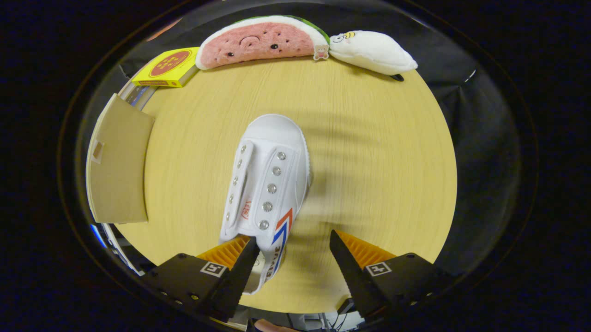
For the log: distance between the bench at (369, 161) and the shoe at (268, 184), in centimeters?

13.9

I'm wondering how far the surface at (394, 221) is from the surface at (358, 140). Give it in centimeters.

14.2

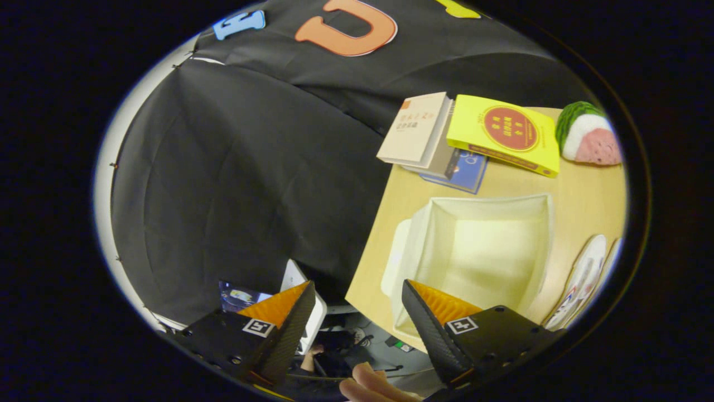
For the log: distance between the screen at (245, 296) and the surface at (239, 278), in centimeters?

13.3

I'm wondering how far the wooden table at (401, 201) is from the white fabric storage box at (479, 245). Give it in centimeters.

29.8

